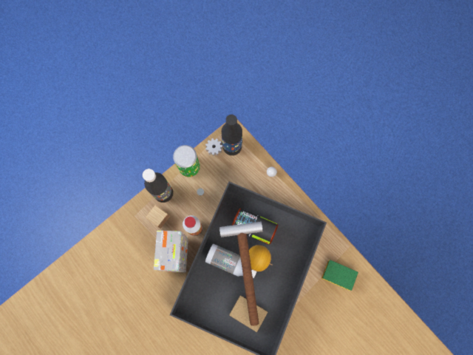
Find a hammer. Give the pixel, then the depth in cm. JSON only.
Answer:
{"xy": [245, 262], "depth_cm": 117.2}

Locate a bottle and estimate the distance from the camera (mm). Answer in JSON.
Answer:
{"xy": [157, 186], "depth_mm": 1175}

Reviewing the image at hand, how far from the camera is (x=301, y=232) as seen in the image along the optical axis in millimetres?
1310

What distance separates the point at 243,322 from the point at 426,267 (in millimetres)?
1345

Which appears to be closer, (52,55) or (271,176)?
(271,176)

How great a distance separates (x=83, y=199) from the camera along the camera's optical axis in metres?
2.282

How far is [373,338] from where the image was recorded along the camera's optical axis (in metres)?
1.245

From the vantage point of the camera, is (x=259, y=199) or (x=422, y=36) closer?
(x=259, y=199)

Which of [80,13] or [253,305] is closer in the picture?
[253,305]

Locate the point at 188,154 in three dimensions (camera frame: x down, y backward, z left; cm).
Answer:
(-6.5, -124.2, 13.3)

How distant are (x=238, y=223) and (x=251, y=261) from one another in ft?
0.378

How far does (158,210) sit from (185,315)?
30.7cm

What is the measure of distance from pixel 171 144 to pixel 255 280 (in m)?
1.236

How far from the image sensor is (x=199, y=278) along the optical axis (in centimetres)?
128.0

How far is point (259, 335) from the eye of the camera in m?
1.243

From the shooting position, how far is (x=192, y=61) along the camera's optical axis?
2.461 meters

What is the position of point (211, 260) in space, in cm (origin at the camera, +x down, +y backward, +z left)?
(23.3, -124.3, 7.1)

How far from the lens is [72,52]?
97.45 inches

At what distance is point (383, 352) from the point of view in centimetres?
123.7
